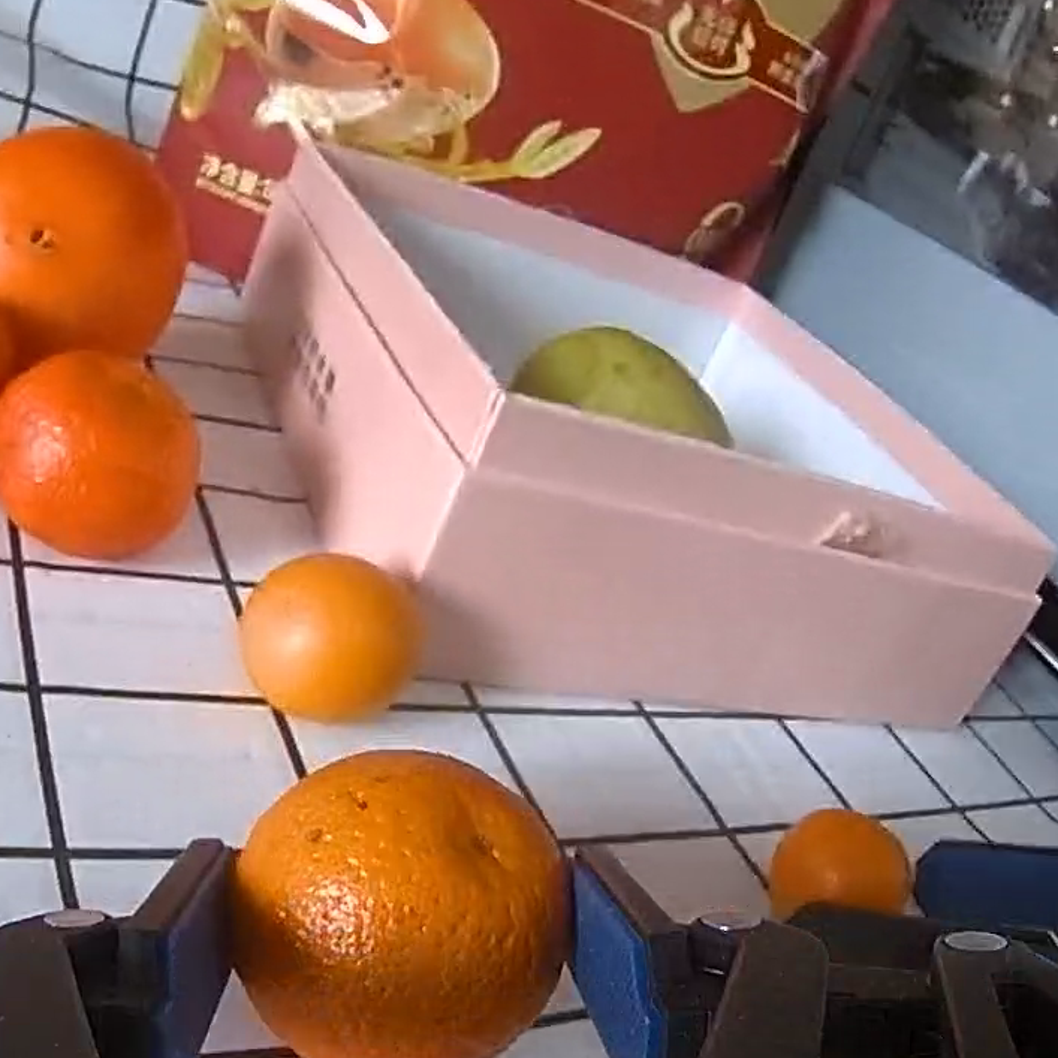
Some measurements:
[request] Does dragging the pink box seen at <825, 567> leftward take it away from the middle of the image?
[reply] No.
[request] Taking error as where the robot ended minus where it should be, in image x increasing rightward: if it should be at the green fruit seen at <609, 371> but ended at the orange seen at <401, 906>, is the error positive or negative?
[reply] Negative.
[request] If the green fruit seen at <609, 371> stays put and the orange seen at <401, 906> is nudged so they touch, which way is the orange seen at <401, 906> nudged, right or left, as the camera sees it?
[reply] Right.
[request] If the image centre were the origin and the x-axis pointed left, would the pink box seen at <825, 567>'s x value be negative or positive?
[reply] Negative.
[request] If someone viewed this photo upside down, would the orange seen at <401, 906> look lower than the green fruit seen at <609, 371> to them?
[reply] No.
